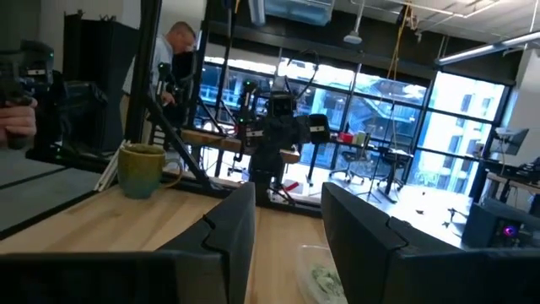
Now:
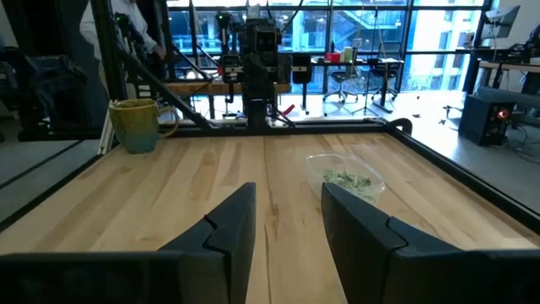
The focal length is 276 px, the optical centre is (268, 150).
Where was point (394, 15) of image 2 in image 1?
[409, 111]
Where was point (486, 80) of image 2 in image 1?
[493, 192]
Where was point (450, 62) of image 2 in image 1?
[458, 164]
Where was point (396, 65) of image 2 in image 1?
[405, 158]
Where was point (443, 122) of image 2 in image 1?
[446, 224]
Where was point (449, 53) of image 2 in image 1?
[458, 157]
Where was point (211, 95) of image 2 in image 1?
[221, 149]
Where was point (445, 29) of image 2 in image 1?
[456, 133]
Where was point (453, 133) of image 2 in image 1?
[456, 239]
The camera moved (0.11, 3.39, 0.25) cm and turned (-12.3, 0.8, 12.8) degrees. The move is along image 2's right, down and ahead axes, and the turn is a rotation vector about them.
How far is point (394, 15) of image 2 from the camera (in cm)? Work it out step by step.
Match in image 1: (409, 111)
Lens distortion: small
Corrected for the turn = (409, 111) rotated by (12.3, -0.8, -12.8) degrees = (394, 16)
Disparity in y = 16 − 15 = 1 px, too small to triangulate
Depth by eye ≈ 420.7 cm
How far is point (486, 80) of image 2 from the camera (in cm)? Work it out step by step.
Match in image 1: (493, 192)
Lens distortion: small
Corrected for the turn = (493, 192) rotated by (12.3, -0.8, -12.8) degrees = (486, 82)
Disparity in y = 82 − 80 = 2 px, too small to triangulate
Depth by eye ≈ 354.8 cm
